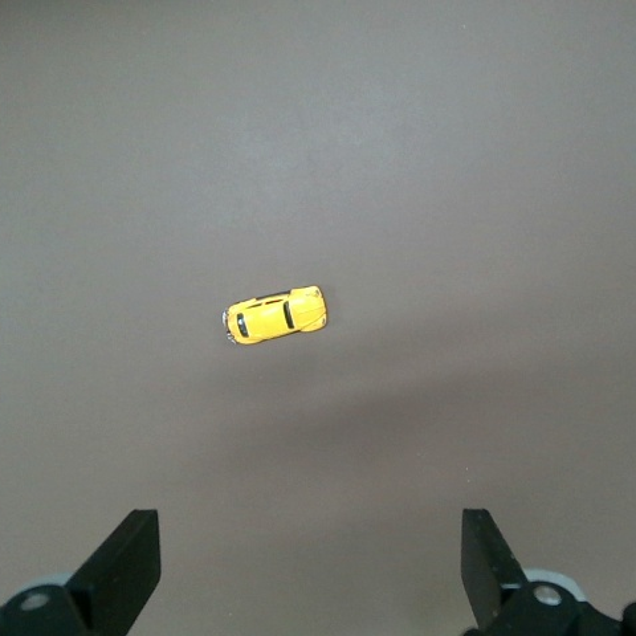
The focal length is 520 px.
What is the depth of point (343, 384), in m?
0.580
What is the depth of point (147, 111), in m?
0.528
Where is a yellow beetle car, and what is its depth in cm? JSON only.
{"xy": [253, 321], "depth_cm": 53.5}
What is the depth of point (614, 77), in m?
0.528
